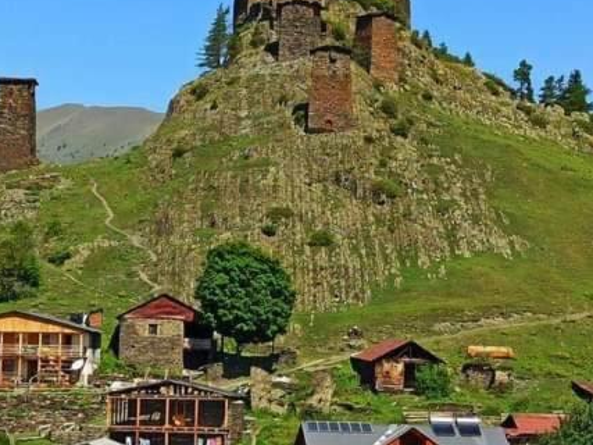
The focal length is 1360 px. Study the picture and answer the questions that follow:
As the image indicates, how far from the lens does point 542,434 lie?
70.8 m

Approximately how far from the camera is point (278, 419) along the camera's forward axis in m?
80.1

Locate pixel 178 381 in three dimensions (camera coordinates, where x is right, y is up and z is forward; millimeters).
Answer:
(-6560, -8830, 75735)

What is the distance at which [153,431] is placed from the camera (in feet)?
244

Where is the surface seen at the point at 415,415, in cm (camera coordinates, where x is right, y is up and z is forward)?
(688, -1108, 7893)

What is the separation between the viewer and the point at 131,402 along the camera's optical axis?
75.4 meters

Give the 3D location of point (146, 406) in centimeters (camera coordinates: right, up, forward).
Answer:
(-830, -1018, 7544)

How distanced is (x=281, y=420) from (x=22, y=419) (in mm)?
14822

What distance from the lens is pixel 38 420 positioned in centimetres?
7692

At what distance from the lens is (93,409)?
78.0 meters

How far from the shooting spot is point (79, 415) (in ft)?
254

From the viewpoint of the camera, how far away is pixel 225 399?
7513 centimetres

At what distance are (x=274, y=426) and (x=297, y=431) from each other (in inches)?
92.2

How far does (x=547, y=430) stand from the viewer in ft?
243

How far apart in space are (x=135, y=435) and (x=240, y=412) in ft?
20.0
